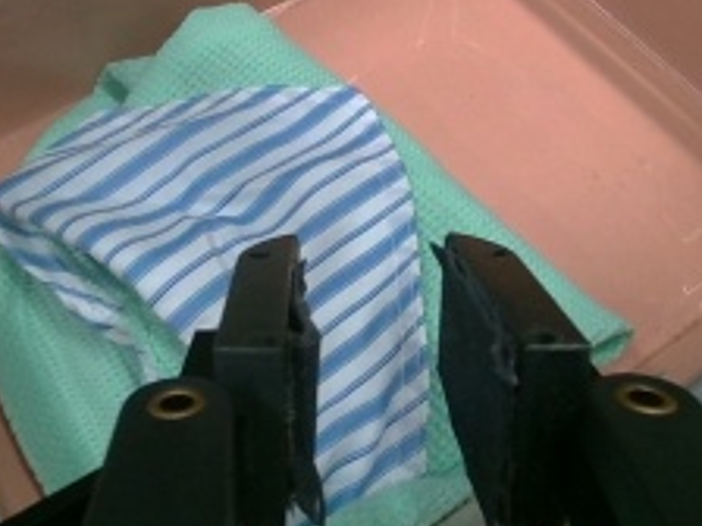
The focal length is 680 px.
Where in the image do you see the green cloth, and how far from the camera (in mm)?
(42, 402), 181 mm

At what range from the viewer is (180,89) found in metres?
0.21

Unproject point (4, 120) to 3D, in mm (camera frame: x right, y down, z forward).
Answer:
(-116, -48, 220)

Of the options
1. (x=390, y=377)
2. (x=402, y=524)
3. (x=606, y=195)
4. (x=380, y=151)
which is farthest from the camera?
(x=606, y=195)

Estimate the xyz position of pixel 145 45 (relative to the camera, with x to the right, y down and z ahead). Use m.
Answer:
(-0.072, -0.076, 0.233)

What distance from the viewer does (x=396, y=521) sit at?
144 millimetres

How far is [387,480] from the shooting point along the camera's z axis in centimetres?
15.4

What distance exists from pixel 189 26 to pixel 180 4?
0.02 meters

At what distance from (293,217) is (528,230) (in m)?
0.08

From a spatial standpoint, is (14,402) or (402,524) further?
(14,402)

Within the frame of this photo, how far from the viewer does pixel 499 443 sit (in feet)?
0.26

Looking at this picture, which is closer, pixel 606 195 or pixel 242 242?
pixel 242 242

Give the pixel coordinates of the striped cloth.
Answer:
(202, 183)

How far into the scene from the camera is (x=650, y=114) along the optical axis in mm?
232

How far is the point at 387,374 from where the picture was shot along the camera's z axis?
6.61 inches

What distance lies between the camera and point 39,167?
178 millimetres

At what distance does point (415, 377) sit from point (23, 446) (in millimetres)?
105

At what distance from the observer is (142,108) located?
0.664 ft

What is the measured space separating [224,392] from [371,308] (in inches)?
4.10
